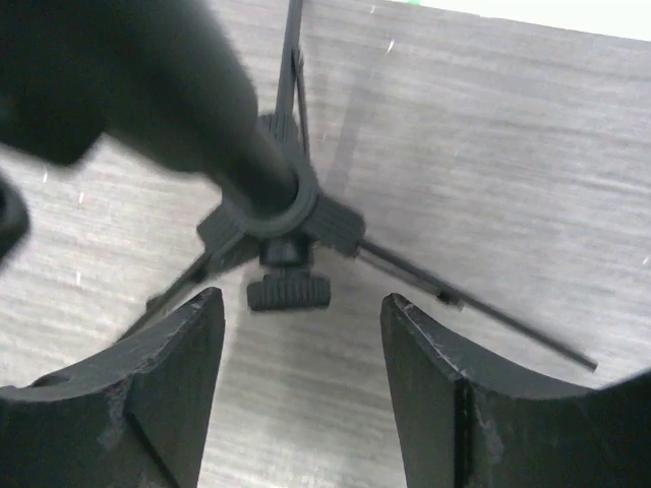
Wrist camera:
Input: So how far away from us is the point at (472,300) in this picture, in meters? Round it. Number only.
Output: 0.16
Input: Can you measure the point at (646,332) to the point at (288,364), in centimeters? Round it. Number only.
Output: 13
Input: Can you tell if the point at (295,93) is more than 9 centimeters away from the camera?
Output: Yep.
